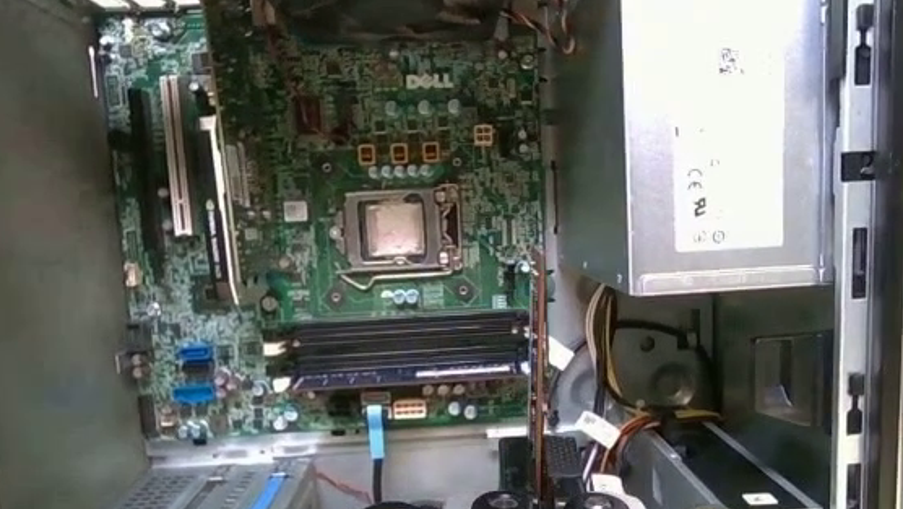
The real width of the CPU socket is roughly 4.7 centimetres.
At its longest, the CPU socket measures roughly 6.8 centimetres.
The z-distance from the camera to the CPU socket is 37.1 centimetres.
